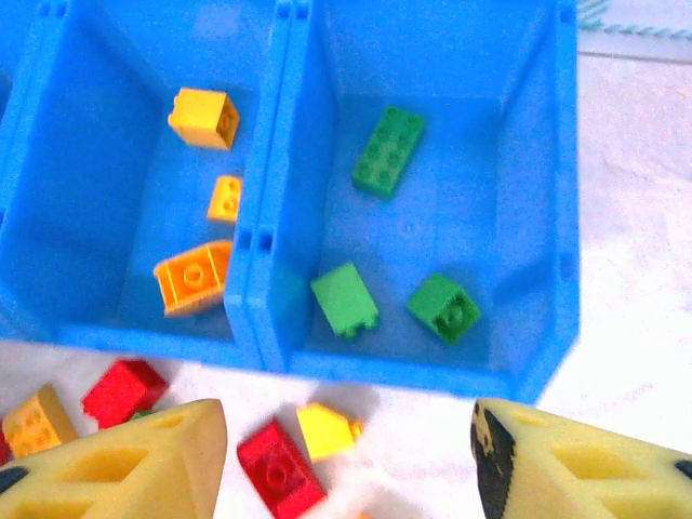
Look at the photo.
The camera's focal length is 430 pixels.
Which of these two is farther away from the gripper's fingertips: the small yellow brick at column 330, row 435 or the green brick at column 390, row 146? The green brick
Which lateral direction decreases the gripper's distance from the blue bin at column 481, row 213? Right
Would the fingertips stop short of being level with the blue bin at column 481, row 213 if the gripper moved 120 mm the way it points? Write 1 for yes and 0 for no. 1
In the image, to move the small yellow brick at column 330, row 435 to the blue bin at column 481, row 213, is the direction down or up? Up
